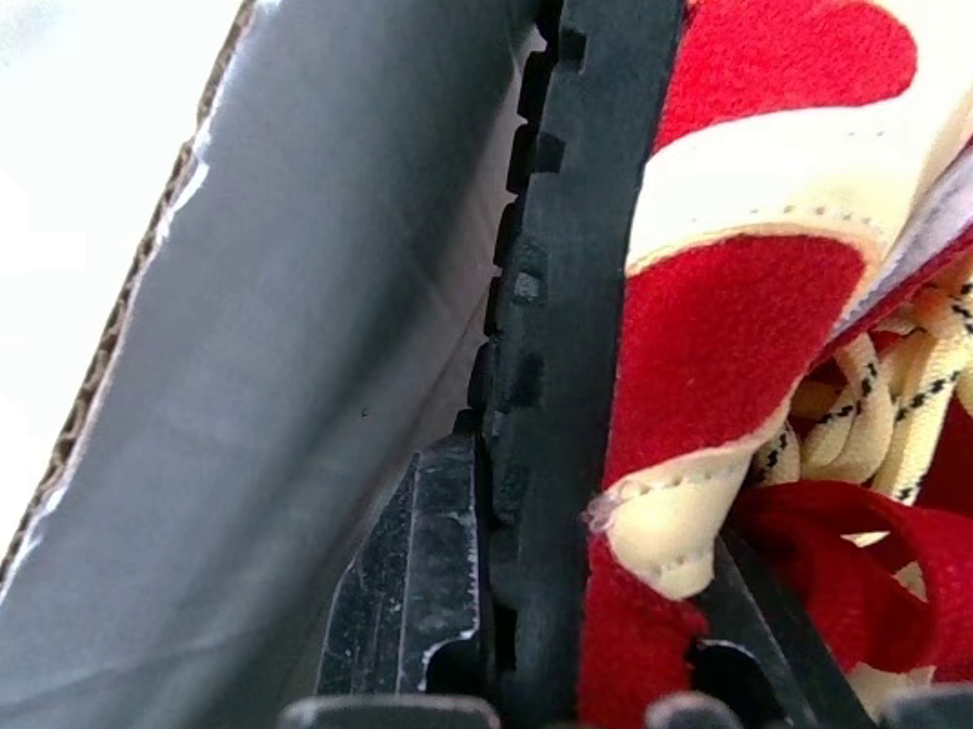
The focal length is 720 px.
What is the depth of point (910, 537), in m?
0.07
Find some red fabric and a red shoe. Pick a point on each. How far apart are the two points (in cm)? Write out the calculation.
Red fabric: at (972, 613), depth ≈ 7.0 cm
Red shoe: at (817, 119), depth ≈ 5.7 cm
Offset across the image ≈ 4.8 cm
Depth offset = 7.0 − 5.7 = 1.3 cm
Distance = √(offset across the image² + depth offset²) = √(4.8² + 1.3²) = 5.0 cm
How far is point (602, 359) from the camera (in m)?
0.07
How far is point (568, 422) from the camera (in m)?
0.07
